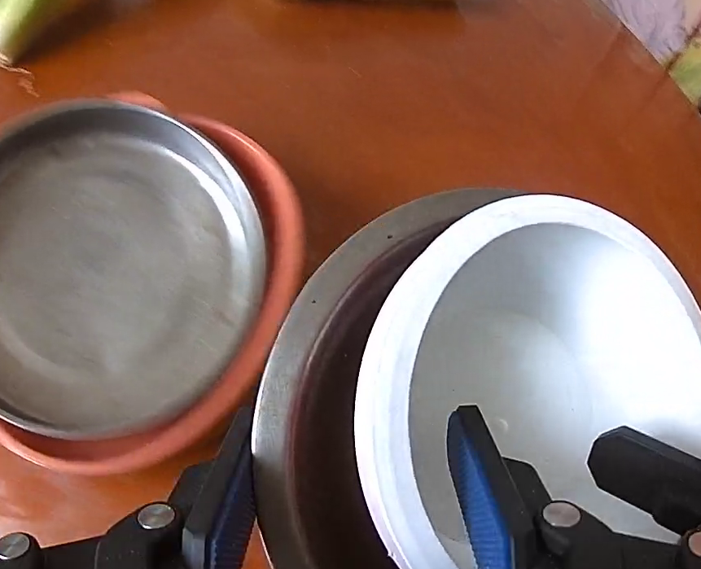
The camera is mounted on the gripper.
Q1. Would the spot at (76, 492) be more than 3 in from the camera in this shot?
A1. Yep

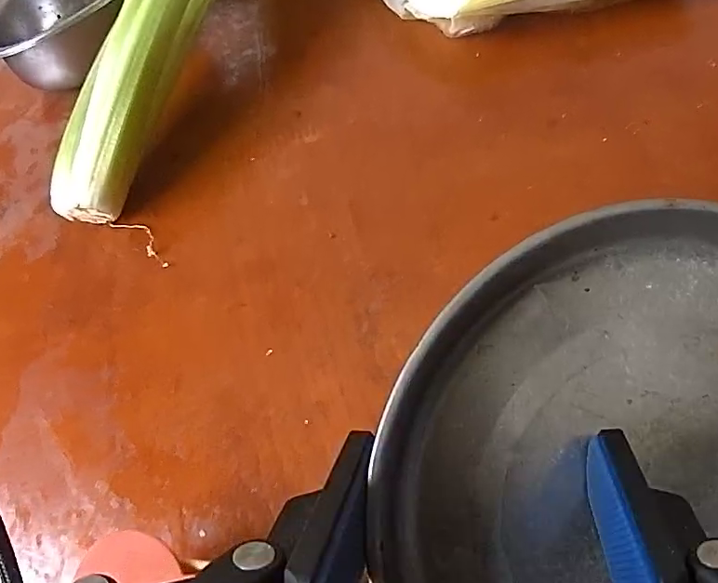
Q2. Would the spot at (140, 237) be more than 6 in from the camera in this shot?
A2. Yep

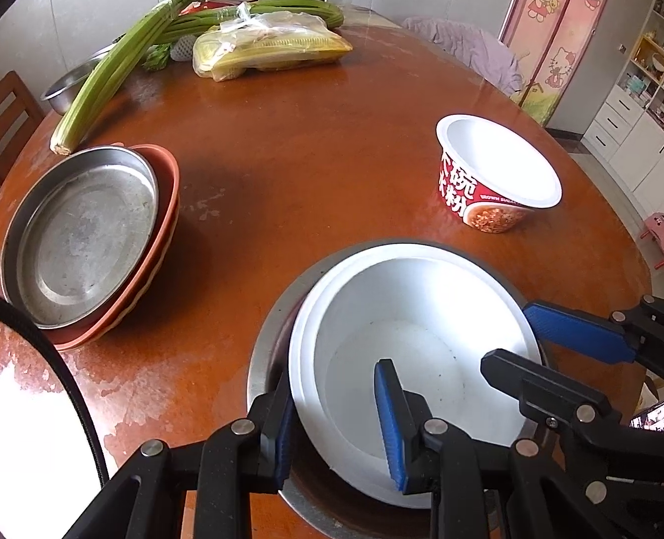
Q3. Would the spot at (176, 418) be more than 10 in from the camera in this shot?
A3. Nope

